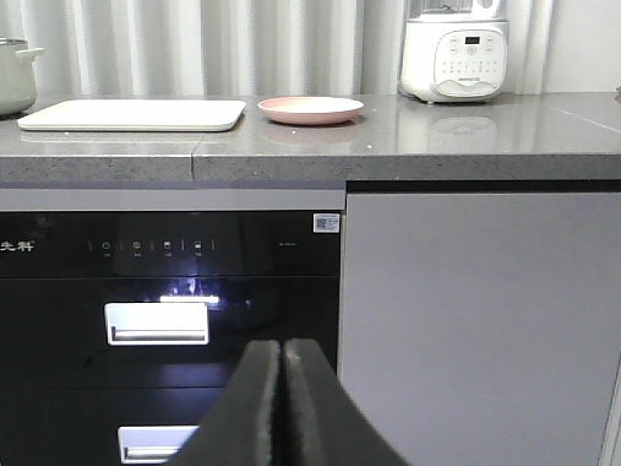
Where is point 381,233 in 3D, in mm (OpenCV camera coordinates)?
(108, 1, 922)

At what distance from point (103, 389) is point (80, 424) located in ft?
0.28

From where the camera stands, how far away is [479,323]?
0.98 m

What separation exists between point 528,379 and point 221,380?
50.9 centimetres

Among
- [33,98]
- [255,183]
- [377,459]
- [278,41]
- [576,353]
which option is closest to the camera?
[377,459]

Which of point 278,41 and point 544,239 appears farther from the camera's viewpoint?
point 278,41

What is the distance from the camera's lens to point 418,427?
1.05m

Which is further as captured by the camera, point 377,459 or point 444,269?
point 444,269

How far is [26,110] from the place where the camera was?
1209 millimetres

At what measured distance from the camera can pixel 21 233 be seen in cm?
90.7

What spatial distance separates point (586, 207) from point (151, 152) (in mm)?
643

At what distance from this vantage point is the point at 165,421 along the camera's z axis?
103.9 centimetres

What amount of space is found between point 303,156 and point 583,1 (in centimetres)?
92.0

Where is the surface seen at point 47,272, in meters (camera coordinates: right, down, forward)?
(-0.409, 0.062, 0.931)

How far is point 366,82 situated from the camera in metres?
1.50

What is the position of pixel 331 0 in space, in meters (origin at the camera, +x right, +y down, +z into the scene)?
(0.048, -0.540, 1.418)

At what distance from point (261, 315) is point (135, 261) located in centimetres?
21.6

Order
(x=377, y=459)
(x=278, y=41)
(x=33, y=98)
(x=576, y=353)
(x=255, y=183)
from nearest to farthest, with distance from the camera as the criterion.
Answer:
(x=377, y=459)
(x=255, y=183)
(x=576, y=353)
(x=33, y=98)
(x=278, y=41)

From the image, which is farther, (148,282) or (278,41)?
(278,41)

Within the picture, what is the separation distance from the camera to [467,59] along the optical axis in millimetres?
1242

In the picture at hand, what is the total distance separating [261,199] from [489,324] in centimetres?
41.6

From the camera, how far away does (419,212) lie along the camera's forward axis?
0.91m

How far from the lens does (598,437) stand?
1.07m
